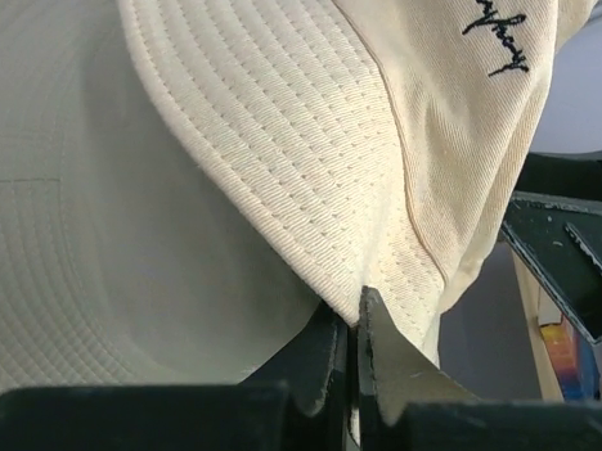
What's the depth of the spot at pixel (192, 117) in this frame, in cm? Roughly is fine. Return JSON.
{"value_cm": 11}
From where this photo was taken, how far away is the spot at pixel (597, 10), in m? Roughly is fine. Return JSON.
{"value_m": 0.77}
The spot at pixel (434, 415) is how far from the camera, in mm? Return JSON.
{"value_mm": 33}
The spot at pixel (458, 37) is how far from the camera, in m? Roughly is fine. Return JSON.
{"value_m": 0.15}
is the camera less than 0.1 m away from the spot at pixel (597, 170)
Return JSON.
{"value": false}
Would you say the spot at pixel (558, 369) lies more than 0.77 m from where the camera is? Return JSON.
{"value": false}
